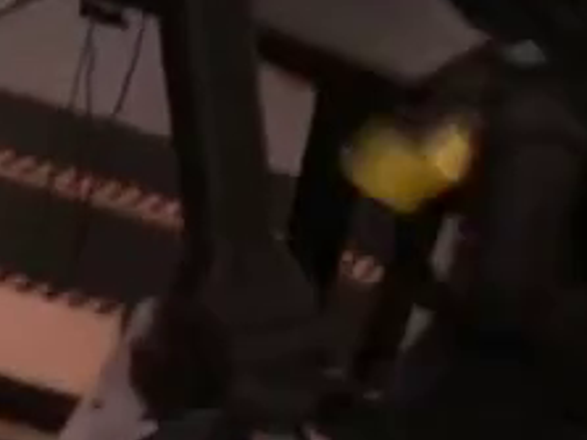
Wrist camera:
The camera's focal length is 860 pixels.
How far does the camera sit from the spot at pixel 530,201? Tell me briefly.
9.4 inches from the camera.
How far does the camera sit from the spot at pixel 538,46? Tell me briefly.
9.8 inches from the camera.
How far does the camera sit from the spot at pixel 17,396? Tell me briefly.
19.4 inches from the camera.
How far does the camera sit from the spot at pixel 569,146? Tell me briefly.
9.3 inches from the camera.
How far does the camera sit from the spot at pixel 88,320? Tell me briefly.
21.9 inches from the camera.
